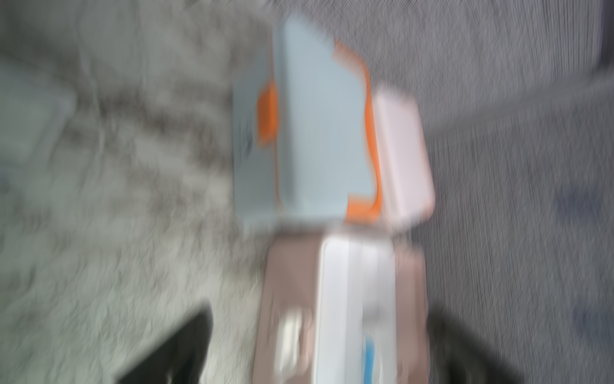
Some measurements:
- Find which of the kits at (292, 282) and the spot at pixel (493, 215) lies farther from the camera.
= spot at pixel (493, 215)
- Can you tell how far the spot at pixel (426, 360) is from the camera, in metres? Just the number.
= 0.404
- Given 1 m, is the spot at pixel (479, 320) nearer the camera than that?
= yes
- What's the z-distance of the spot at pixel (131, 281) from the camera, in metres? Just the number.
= 0.224
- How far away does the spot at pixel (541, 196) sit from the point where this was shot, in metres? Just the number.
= 0.528
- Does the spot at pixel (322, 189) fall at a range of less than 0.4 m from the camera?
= yes
